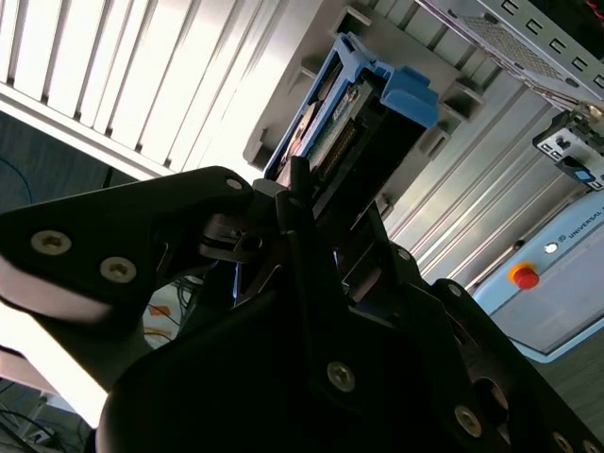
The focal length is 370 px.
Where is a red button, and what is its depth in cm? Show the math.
Position in the image: (525, 277)
Edge pixels: (517, 270), (534, 286)
Size in the image = √((534 − 517)² + (286 − 270)²) = 23 px
Real size ≈ 3.0 cm
Depth = focal length × real size ÷ size in the image = 370 × 3.0 ÷ 23 = 48.3 cm
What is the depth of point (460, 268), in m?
0.560
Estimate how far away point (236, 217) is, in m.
0.108
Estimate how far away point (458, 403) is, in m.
0.073
